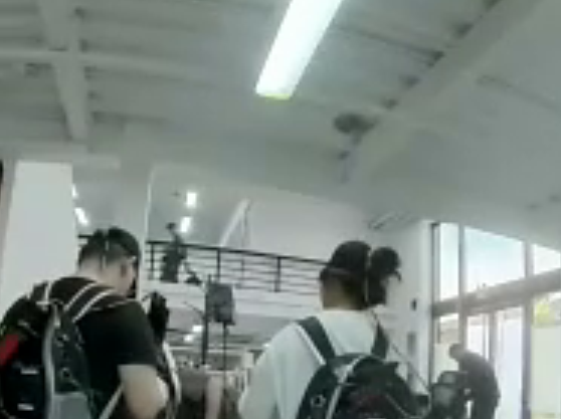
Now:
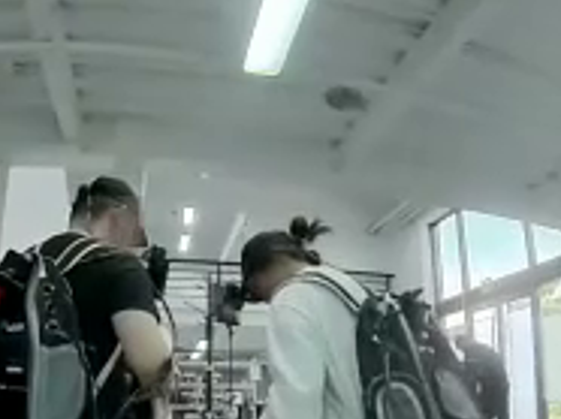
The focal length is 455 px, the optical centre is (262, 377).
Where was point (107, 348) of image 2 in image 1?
[110, 390]
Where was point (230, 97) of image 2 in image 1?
[240, 108]
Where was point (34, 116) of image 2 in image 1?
[44, 114]
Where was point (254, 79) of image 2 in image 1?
[266, 99]
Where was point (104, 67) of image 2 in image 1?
[116, 73]
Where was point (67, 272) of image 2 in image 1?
[78, 320]
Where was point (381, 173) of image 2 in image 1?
[385, 187]
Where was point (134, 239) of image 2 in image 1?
[140, 287]
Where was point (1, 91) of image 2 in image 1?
[12, 90]
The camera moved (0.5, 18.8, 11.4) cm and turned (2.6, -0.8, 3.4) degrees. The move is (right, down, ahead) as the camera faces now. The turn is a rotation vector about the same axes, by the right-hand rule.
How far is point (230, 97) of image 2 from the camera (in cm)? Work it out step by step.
In image 1: (240, 108)
Lens distortion: too large to triangulate
Depth by eye ≈ 262.2 cm
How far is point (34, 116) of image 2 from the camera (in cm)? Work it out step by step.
In image 1: (44, 114)
Lens distortion: too large to triangulate
Depth by eye ≈ 261.3 cm
